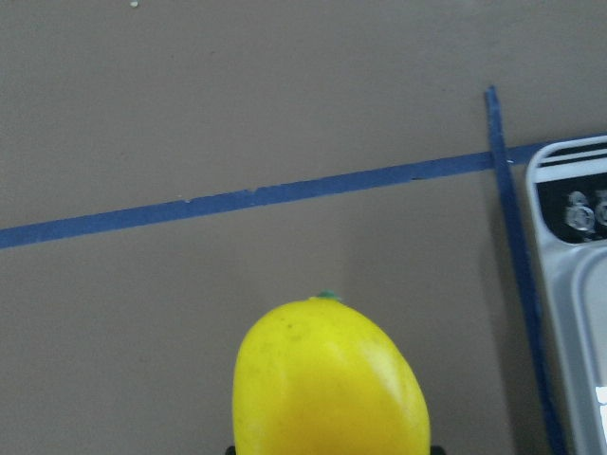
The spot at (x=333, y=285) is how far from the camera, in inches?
8.9 inches.
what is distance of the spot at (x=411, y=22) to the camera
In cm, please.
24.3 centimeters.
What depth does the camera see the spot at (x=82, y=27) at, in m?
0.234 meters.
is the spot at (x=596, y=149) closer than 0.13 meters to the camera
No.
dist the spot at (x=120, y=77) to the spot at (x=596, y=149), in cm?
24.5 centimeters.
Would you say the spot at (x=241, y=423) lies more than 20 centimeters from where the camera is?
No.
